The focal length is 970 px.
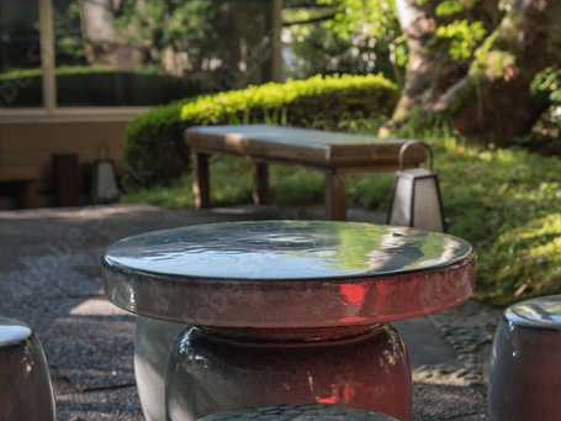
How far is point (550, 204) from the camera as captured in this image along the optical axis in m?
7.87

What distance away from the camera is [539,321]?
3.02 metres

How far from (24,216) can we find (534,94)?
5.68m

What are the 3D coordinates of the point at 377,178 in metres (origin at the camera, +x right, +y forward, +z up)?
(0.99, 9.86, 0.32)

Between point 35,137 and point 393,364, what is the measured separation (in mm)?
12471

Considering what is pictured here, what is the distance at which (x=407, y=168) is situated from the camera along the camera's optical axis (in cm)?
729

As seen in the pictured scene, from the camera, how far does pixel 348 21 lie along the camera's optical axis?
1360 cm

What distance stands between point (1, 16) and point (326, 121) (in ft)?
17.4

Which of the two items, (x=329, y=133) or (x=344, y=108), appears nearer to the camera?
(x=329, y=133)

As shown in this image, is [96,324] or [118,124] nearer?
[96,324]

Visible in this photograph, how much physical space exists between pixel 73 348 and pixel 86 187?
9890 mm

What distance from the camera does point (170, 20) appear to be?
15.7 meters

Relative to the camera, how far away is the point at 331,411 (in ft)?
7.24

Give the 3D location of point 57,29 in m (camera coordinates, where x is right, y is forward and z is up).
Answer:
(-3.31, 14.99, 2.68)

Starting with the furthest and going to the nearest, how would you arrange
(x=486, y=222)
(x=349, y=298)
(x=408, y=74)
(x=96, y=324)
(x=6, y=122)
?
(x=6, y=122) > (x=408, y=74) > (x=486, y=222) > (x=96, y=324) > (x=349, y=298)

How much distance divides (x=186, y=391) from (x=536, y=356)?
3.60 ft

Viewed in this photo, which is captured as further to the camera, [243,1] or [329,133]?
[243,1]

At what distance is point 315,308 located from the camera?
239 cm

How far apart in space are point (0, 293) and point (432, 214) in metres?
2.94

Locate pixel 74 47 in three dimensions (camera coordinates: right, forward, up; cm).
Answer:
(-309, 1513, 244)

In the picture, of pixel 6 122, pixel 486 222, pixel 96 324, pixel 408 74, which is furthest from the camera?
pixel 6 122

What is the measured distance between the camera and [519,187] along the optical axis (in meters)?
8.61

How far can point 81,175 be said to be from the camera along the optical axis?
1481 cm
